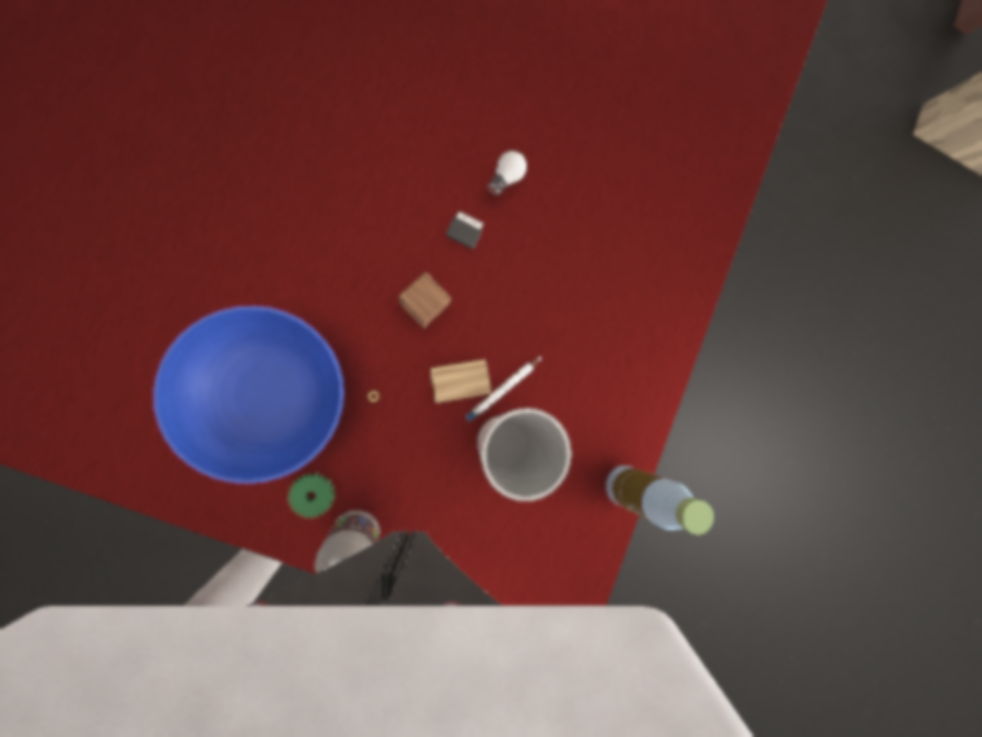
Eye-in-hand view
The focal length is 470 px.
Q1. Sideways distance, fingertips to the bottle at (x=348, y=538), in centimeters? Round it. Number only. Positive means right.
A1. -10

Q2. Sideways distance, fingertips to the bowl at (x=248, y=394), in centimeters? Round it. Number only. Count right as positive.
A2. -23

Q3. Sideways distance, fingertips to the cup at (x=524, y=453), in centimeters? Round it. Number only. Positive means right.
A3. +7

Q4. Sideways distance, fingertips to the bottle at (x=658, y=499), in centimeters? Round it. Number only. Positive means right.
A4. +19

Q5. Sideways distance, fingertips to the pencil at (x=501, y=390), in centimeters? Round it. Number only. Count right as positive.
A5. +4

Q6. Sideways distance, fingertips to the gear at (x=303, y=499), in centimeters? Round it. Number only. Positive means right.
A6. -17

